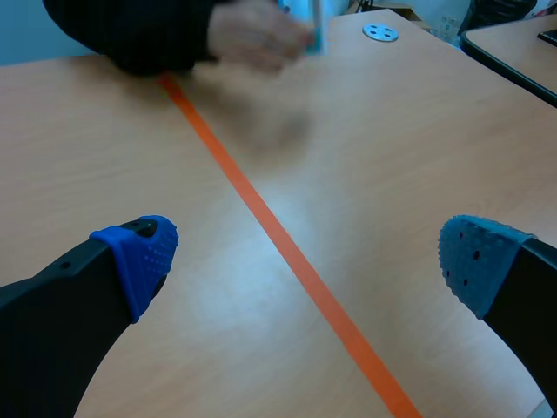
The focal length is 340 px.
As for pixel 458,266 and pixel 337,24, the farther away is pixel 337,24.
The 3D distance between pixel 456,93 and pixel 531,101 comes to 13.6 centimeters.
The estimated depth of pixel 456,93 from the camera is 55.5 centimeters.
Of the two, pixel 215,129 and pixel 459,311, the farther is pixel 215,129.
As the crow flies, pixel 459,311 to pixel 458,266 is 26.4 centimeters.
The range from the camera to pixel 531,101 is 57.0 centimeters.
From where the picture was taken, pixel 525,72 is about 64.1 centimeters away.
